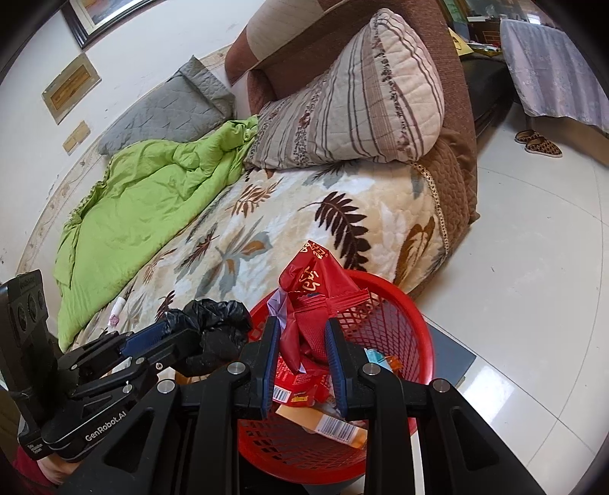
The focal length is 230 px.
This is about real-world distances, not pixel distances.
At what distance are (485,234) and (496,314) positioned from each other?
30.3cm

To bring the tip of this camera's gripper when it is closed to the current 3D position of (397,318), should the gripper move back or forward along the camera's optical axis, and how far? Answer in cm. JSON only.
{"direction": "forward", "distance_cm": 7.4}

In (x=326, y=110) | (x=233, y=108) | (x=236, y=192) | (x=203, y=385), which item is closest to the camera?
(x=203, y=385)

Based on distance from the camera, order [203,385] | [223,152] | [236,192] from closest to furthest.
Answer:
[203,385] → [236,192] → [223,152]

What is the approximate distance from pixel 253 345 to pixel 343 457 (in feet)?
0.571

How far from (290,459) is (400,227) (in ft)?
1.040

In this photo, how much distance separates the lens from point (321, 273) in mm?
141

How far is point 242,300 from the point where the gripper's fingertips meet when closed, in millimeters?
190

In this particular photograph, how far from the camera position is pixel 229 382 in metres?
0.070

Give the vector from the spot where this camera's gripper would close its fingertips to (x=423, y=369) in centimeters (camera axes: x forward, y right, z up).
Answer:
(1.2, 8.9, -4.1)

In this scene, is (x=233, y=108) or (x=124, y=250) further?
(x=233, y=108)

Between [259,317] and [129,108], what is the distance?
1193 millimetres

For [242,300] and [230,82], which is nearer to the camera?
[242,300]

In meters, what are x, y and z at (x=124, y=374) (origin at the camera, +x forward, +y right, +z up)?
(0.098, -0.105, -0.066)

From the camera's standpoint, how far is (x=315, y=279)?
139 millimetres

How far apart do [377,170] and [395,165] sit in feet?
0.107

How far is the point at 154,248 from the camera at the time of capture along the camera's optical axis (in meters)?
0.653

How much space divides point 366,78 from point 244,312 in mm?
360

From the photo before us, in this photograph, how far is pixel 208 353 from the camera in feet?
0.480

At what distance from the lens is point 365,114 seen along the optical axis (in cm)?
28.1

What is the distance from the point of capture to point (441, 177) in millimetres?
320

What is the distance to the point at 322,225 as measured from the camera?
0.320 m

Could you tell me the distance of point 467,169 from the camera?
33.2cm

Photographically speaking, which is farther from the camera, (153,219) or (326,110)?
(153,219)

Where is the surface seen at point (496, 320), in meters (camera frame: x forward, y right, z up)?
(0.447, 0.526, -0.154)

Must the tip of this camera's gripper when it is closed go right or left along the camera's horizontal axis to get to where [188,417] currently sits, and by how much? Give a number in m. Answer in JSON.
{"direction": "left", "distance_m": 0.041}

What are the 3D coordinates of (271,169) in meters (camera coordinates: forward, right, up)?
(0.586, -0.077, 0.251)
